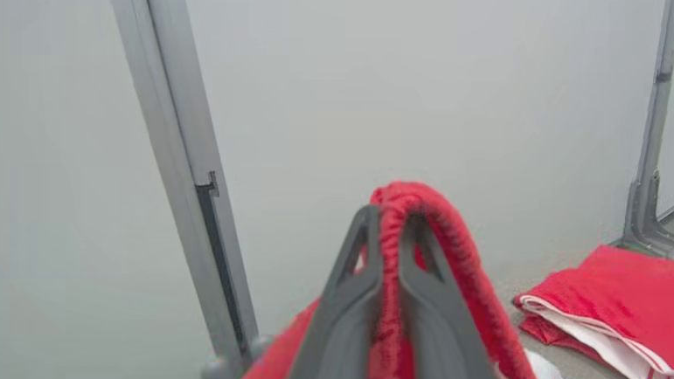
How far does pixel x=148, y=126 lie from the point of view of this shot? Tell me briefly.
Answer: Approximately 19.3 inches.
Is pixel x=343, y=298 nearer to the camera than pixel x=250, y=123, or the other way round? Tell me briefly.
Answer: Pixel x=343, y=298 sits closer.
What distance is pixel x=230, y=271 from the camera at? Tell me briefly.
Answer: Depth: 23.1 inches.
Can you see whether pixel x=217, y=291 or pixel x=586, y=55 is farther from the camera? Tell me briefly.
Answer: Pixel x=586, y=55, it's more distant.
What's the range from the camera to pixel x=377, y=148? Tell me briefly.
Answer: Close to 24.5 inches.
